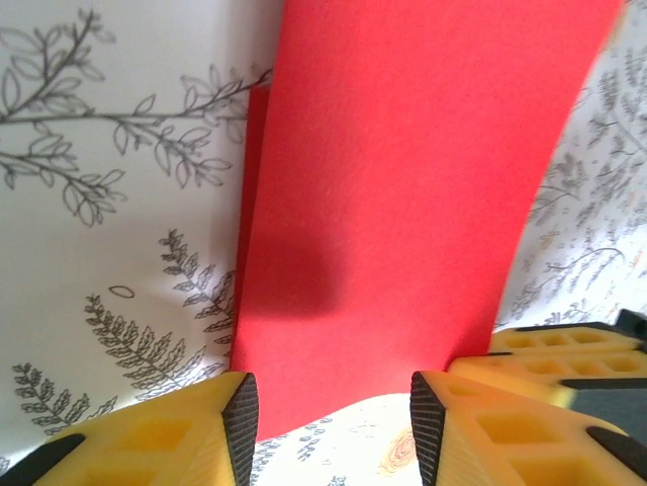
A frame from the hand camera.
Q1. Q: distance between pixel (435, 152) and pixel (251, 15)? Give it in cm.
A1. About 5.4 cm

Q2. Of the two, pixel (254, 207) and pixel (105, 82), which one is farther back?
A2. Pixel (254, 207)

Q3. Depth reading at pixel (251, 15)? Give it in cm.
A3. About 7.6 cm

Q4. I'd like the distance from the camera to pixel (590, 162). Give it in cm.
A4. About 19.1 cm

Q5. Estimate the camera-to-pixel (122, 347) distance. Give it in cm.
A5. About 8.7 cm

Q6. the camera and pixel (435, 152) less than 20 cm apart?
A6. Yep

